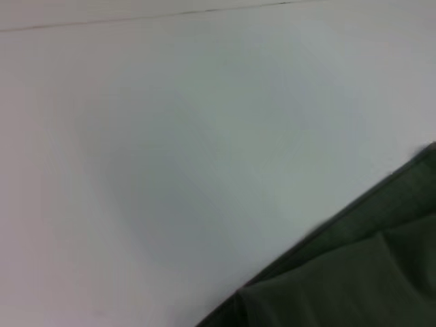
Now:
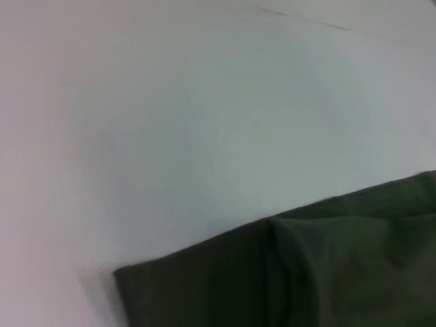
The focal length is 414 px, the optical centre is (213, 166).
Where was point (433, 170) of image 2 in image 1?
[429, 142]
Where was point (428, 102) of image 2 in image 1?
[403, 56]
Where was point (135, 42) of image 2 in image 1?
[25, 112]
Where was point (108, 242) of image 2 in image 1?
out of view
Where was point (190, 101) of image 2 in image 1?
[110, 167]
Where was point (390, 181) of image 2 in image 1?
[382, 177]
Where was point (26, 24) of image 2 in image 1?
out of view
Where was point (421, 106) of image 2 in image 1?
[396, 65]
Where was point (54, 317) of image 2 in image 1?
out of view
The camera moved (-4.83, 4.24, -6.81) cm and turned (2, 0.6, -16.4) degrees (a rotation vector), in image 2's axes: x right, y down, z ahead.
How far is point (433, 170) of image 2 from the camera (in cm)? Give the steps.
Match in image 1: (429, 142)
Lens distortion: small
Corrected for the turn = (429, 142) rotated by (-2, -0.6, 16.4) degrees = (420, 217)
Shift in y = 217 - 170 = 47 px
Pixels from centre = 217 - 166 = 51 px
Depth = (focal length * move down - pixels from centre * move ahead) / shift = (414 * 4.24 - 51 * (-6.81)) / 47 = (1755.36 - (-347.31)) / 47 = 2102.67 / 47 = 44.7 cm
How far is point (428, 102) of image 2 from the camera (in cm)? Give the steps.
Match in image 1: (403, 56)
Lens distortion: small
Corrected for the turn = (403, 56) rotated by (-2, -0.6, 16.4) degrees = (418, 128)
Shift in y = 128 - 102 = 26 px
Pixels from centre = 128 - 166 = -38 px
Depth = (focal length * move down - pixels from centre * move ahead) / shift = (414 * 4.24 - (-38) * (-6.81)) / 26 = (1755.36 - 258.78) / 26 = 1496.58 / 26 = 57.6 cm
